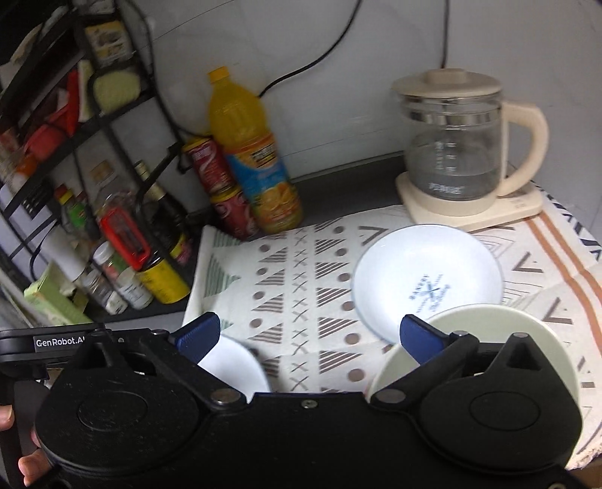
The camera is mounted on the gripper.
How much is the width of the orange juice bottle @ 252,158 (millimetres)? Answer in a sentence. The orange juice bottle @ 252,158 measures 79 millimetres across.
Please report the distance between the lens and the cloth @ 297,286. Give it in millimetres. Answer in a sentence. The cloth @ 297,286 lies at roughly 391 millimetres from the camera.
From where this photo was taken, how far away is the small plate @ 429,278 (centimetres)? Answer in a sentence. The small plate @ 429,278 lies at roughly 32.7 centimetres from the camera.
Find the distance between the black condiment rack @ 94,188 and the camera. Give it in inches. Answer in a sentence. The camera is separated from the black condiment rack @ 94,188 by 11.8 inches.
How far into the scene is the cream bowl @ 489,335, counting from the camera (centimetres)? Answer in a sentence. Looking through the camera, the cream bowl @ 489,335 is about 17.6 centimetres away.
